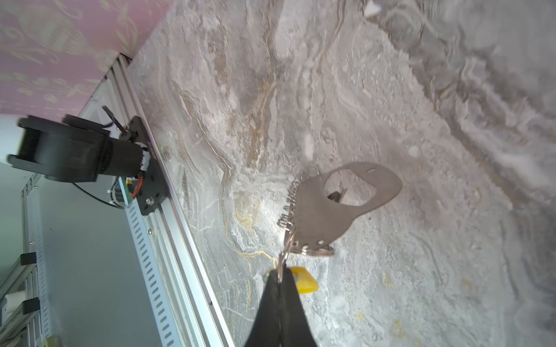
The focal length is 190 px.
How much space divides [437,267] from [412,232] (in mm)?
33

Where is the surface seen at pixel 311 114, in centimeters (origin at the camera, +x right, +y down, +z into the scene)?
(4.2, -6.8, 25.9)

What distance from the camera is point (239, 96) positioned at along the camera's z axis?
315mm

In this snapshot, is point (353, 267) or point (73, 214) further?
point (73, 214)

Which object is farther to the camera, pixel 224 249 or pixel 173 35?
pixel 173 35

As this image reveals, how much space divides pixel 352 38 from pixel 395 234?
0.227 m

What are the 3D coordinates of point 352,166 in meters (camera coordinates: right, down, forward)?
(0.086, -0.002, 0.228)

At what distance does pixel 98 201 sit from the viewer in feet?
1.455

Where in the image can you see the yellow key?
(306,282)

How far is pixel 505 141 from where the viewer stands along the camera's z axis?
177mm

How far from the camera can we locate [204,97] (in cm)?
34.8

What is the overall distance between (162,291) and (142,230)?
11.2 cm

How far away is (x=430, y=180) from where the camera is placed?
0.642 ft

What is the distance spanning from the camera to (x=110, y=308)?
371mm

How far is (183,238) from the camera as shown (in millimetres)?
324

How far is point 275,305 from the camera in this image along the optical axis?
0.072 metres

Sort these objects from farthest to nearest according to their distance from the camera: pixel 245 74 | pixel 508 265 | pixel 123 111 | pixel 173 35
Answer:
pixel 123 111 → pixel 173 35 → pixel 245 74 → pixel 508 265

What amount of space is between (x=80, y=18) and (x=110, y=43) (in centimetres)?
6.0
